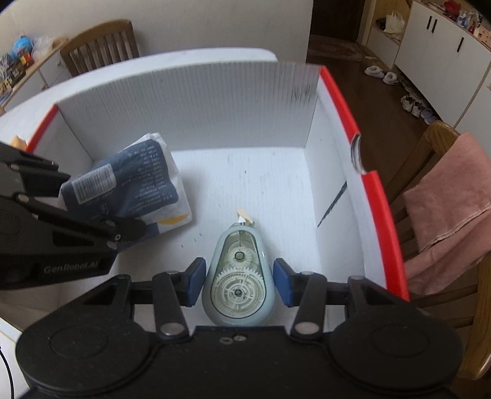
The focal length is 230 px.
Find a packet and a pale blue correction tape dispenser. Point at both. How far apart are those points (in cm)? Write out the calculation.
Packet: at (144, 181), depth ≈ 16.0 cm
Pale blue correction tape dispenser: at (238, 284), depth ≈ 12.6 cm
Difference in the image plane ≈ 9.5 cm
Depth difference = 16.0 − 12.6 = 3.4 cm
Total distance = √(difference in the image plane² + depth difference²) = √(9.5² + 3.4²) = 10.1 cm
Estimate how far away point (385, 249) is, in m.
0.092
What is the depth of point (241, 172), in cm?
24.0
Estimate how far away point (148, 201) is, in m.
0.167
